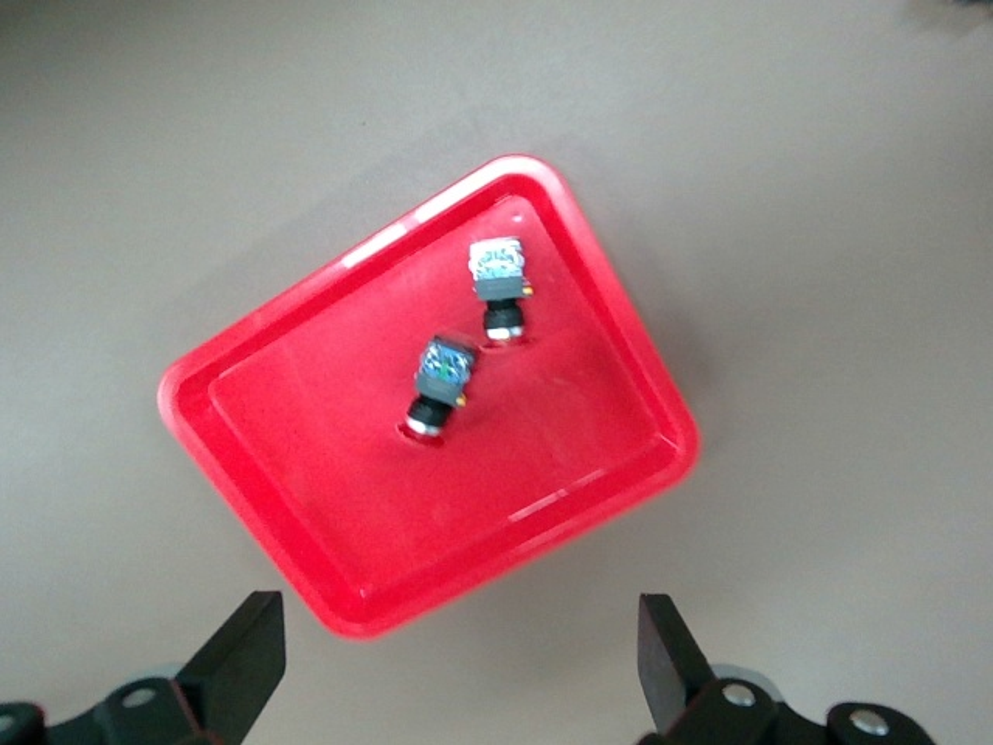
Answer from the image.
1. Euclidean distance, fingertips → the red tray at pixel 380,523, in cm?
I'd put it at 33.1 cm.
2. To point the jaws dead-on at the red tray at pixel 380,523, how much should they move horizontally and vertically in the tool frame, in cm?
Move the gripper 8.6 cm left and 8.1 cm down.
